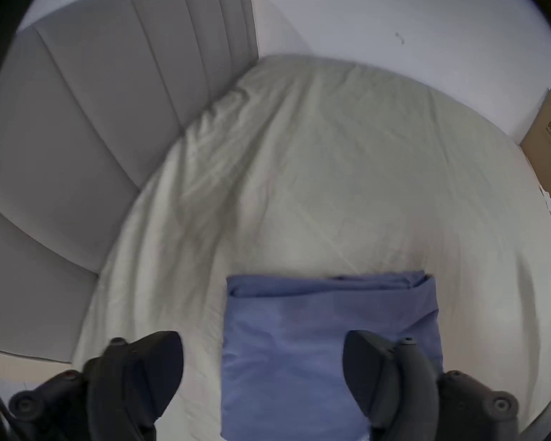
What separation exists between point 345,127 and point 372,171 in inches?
4.59

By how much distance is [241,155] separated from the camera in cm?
31.6

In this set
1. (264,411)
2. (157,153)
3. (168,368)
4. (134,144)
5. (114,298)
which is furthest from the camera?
(157,153)

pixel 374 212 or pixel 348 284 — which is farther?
pixel 374 212

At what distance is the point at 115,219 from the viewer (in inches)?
10.03

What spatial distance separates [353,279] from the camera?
0.202 metres

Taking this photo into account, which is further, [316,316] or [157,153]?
[157,153]

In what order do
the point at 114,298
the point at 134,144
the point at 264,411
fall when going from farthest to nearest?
the point at 134,144
the point at 114,298
the point at 264,411

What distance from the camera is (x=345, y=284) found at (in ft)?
0.638

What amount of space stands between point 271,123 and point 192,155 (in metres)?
0.157

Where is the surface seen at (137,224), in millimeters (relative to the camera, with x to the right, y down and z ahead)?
(-210, 1, 261)

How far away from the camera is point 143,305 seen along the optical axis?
0.200 m

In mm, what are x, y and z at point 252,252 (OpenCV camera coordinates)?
(-27, 38, 232)

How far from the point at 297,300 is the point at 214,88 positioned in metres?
0.546

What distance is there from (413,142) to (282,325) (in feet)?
1.351

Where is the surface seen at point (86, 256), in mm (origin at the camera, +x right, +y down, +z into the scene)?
(-271, 43, 202)

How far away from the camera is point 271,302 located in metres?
0.187

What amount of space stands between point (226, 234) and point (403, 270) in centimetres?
22.6

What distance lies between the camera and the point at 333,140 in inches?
12.91

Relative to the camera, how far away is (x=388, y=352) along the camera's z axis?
6.3 cm

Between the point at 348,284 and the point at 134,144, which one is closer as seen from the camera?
the point at 348,284

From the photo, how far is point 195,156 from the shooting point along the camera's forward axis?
1.065 ft

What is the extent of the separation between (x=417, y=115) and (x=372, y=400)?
58.3 cm
